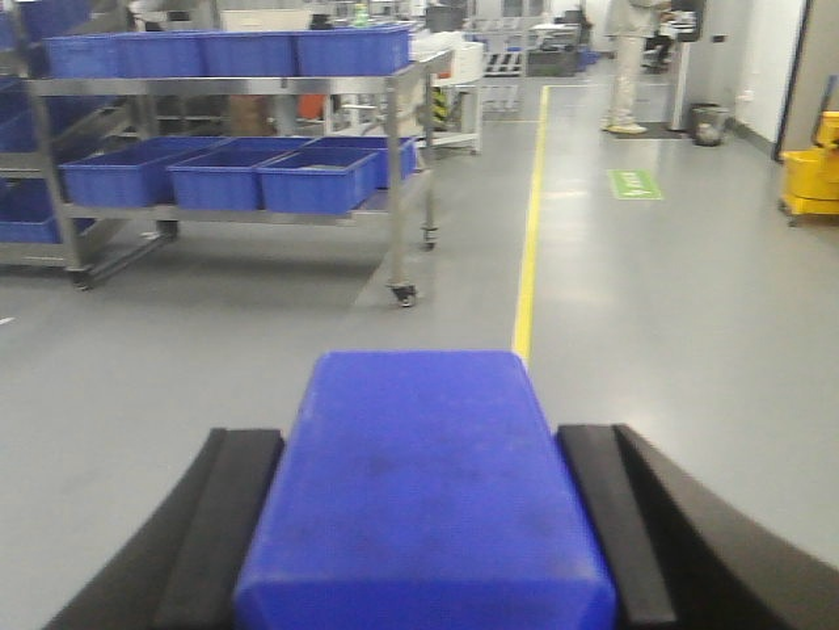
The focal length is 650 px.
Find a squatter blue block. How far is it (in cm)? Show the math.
Position in the image: (424, 508)
Edges: (270, 490), (576, 490)
Apparent size = 576 - 270 = 306 px
Actual size ~ 4.1 cm
Distance from the camera = focal length * actual size / apparent size = 650 * 4.1 / 306 = 8.7 cm
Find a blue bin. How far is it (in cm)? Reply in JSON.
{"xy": [312, 180], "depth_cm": 230.1}
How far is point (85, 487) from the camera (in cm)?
160.8
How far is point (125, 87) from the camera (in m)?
2.37
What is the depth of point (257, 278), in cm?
281.4
